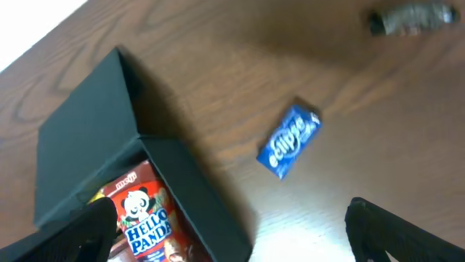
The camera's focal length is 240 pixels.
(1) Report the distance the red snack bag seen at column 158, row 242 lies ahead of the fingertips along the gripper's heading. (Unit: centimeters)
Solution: Approximately 8.8 cm.
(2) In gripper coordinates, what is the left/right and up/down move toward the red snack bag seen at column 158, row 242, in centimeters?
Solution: It's 6.9 cm left and 12.1 cm down in the gripper's frame.
